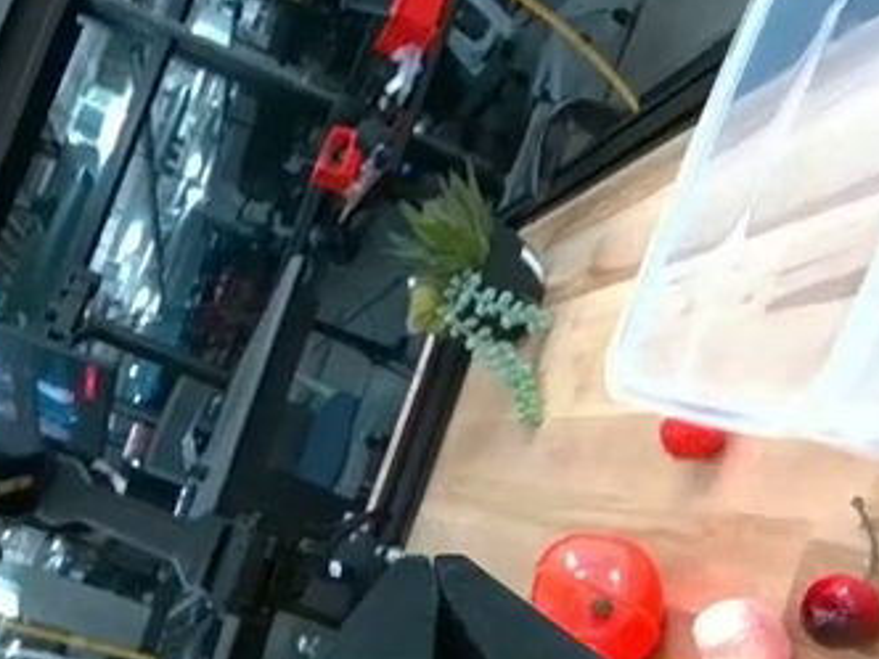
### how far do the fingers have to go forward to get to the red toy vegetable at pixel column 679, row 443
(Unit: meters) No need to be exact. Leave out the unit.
0.26

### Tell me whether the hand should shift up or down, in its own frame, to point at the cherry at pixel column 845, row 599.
down

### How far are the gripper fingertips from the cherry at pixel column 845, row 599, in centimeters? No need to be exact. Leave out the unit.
21

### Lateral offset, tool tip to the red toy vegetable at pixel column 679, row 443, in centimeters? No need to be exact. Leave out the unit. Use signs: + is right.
+13

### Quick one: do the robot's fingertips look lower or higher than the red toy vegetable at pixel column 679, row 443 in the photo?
lower

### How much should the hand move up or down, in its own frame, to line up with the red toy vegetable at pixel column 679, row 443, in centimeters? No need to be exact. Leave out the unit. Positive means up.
-8

